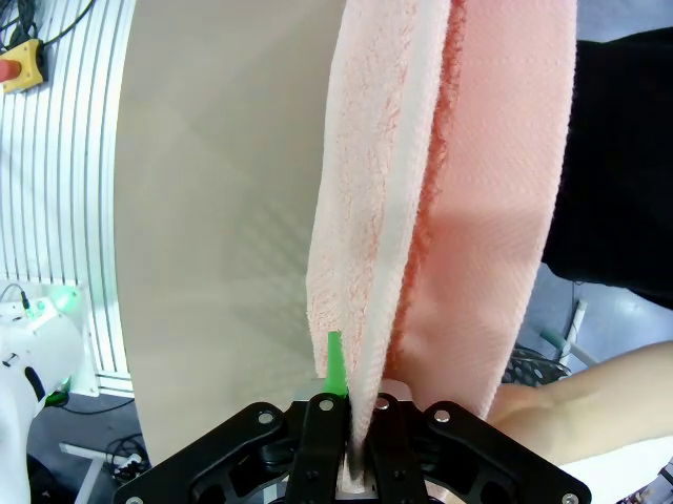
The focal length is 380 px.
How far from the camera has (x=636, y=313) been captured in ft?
6.23

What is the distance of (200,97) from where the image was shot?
41.6 cm

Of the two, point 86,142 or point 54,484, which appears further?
point 54,484

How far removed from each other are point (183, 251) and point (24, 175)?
40.0cm

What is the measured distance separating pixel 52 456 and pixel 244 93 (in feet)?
7.59

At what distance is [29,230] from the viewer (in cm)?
53.8

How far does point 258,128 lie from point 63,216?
411 mm

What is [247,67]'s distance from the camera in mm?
416

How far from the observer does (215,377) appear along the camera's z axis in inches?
20.58

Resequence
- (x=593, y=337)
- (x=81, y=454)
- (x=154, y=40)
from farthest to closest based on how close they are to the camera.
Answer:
(x=593, y=337) > (x=81, y=454) > (x=154, y=40)

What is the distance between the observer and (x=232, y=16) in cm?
39.2

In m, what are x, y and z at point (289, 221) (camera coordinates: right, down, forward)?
(-0.062, -0.048, 0.478)

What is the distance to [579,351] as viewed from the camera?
1698 millimetres

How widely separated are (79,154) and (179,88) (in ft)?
0.90

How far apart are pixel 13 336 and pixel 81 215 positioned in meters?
0.25

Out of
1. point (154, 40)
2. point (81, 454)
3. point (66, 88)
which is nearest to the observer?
point (154, 40)

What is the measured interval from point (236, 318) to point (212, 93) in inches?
11.66

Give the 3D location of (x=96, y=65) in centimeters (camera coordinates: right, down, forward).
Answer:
(-40.8, -32.6, 48.9)

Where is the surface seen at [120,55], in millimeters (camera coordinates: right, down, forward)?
(-361, -338, 493)

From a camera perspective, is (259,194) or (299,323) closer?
(259,194)

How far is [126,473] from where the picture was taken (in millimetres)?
1509

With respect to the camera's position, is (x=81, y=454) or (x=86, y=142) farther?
(x=81, y=454)

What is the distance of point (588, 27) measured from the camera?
129.6cm
